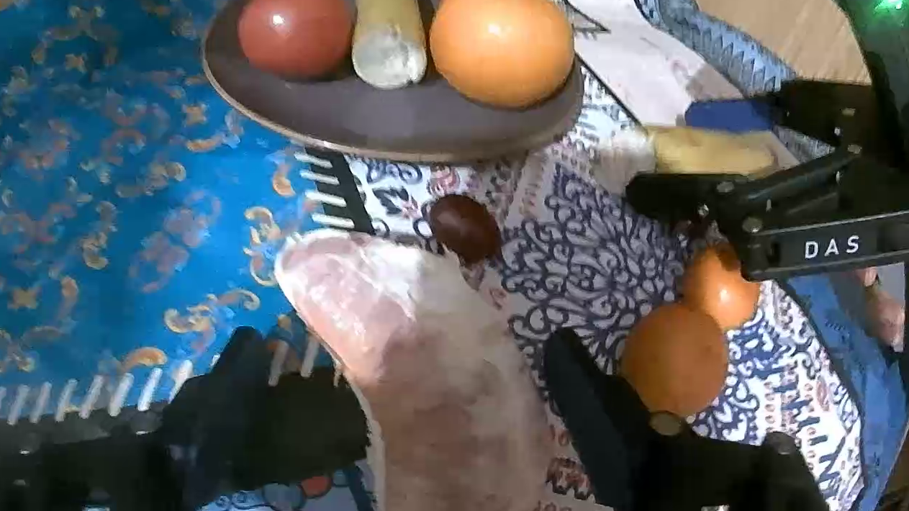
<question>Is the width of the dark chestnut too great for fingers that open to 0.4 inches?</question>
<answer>Yes.</answer>
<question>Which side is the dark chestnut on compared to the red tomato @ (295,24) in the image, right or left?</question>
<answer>Right.</answer>
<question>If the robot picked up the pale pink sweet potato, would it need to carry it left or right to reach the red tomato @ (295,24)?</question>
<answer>Left.</answer>
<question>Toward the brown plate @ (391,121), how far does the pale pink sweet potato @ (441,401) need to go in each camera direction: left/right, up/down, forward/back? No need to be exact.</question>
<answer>Left 1 inch / up 4 inches / forward 3 inches.</answer>
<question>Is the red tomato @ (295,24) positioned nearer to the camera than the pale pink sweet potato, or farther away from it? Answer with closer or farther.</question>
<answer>Farther.</answer>
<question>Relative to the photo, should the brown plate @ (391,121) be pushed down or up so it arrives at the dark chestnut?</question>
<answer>Down.</answer>
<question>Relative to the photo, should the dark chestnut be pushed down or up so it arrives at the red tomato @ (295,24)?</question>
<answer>Up.</answer>
